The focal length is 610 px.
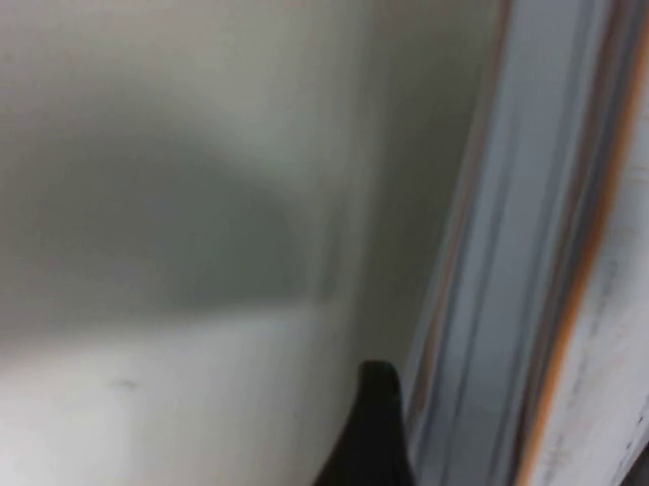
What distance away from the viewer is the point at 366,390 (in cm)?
10.0

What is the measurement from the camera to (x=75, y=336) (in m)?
0.118

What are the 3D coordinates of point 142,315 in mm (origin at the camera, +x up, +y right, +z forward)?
(-12, -37, 129)

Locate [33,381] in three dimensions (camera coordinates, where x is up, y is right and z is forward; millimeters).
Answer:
(-23, -53, 114)

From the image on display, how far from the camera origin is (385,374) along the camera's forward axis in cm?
10.6

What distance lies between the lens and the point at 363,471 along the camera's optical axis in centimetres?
7.8

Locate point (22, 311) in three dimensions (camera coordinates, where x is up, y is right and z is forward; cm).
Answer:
(-1.0, -5.2, 10.9)

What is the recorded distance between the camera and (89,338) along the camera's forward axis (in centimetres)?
12.1

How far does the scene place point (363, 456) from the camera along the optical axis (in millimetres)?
81

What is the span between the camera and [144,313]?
0.129 meters

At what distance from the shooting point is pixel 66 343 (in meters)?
0.117

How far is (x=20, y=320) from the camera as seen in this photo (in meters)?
0.109
